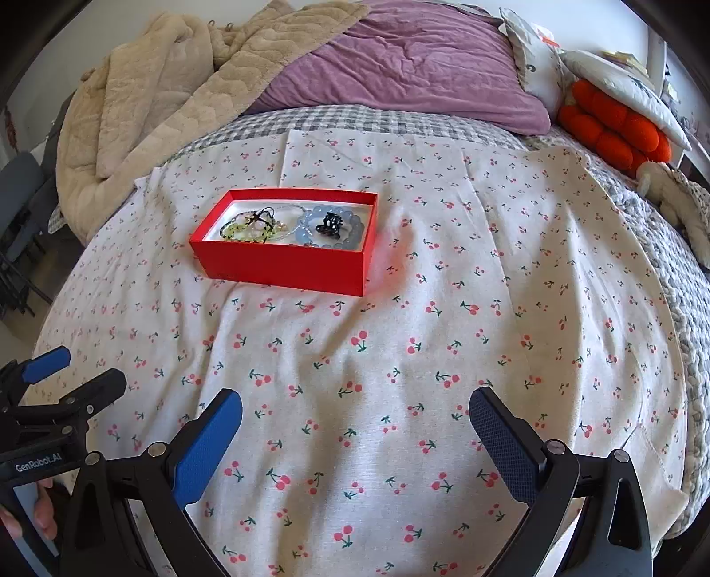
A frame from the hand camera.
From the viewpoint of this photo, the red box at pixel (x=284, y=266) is 24 cm away.
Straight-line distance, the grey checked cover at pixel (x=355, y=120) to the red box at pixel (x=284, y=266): 36 cm.
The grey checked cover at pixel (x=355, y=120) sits 42 cm from the camera.
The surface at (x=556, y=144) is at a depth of 43 cm.
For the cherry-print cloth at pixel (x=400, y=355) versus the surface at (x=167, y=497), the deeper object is the cherry-print cloth at pixel (x=400, y=355).
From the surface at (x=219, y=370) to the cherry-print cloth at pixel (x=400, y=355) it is 16 cm.
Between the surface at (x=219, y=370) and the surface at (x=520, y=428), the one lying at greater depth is the surface at (x=219, y=370).
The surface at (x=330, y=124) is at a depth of 40 cm.
